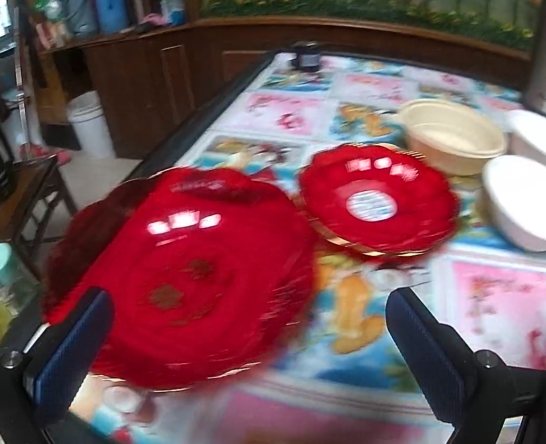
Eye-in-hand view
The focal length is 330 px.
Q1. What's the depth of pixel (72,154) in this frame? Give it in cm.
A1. The camera is 179.8 centimeters from pixel (72,154).

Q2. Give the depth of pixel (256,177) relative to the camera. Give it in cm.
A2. Roughly 34.5 centimeters from the viewpoint.

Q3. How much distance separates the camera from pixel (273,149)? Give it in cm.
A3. About 38.3 centimeters.

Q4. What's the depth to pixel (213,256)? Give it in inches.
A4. Maybe 10.5 inches.

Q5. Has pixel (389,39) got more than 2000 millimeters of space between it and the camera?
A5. No.

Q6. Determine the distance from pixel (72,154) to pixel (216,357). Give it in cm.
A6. About 210.6 centimeters apart.

